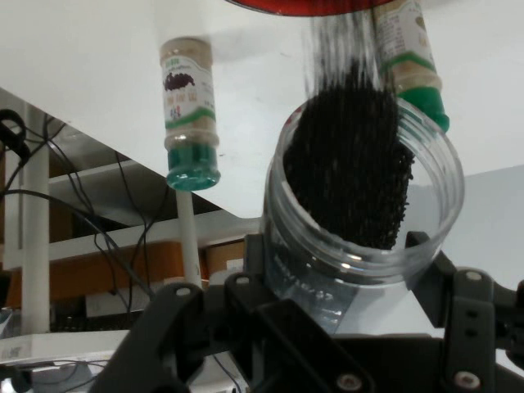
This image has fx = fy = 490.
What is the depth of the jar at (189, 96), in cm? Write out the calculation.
True span ≈ 10.7 cm
Edges: (186, 37), (194, 189)
Span in the image = sqrt((194 - 186)^2 + (189 - 37)^2) = 152 px
Depth = focal length * true span / span in the image = 490 * 10.7 / 152 = 34.5 cm
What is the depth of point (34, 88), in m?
0.385
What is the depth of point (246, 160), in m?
0.591
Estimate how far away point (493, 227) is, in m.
0.885
